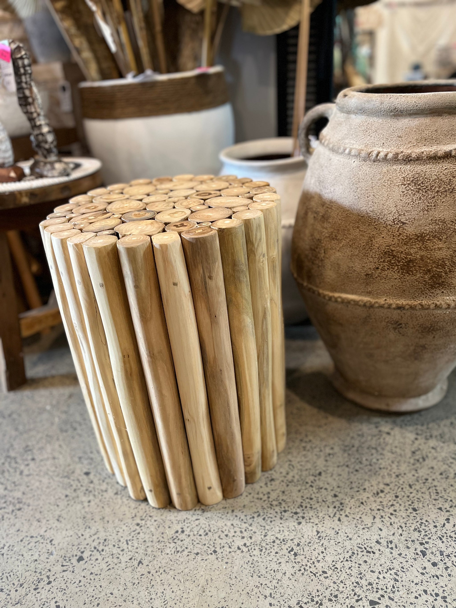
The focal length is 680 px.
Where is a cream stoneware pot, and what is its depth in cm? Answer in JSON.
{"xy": [289, 196], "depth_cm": 139.5}
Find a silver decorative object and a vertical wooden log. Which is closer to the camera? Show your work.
Silver decorative object: at (36, 116), depth ~ 134.3 cm
Vertical wooden log: at (186, 363), depth ~ 101.8 cm
Compare the depths: 101.8 < 134.3
Answer: vertical wooden log
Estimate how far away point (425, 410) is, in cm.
129.2
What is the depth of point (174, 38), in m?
1.739
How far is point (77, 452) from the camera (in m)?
1.264
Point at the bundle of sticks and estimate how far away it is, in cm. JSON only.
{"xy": [176, 330], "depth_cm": 99.9}
